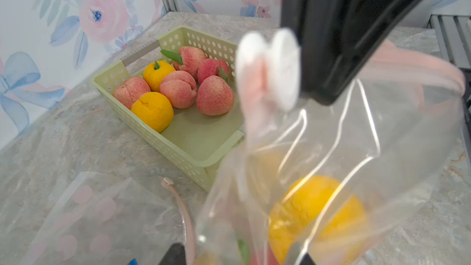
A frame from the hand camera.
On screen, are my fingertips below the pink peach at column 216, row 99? yes
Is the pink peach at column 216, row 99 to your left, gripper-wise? yes
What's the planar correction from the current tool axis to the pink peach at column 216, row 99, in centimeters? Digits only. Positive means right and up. [-3.5, -9.0]
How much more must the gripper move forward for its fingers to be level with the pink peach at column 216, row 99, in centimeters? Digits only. 31.4
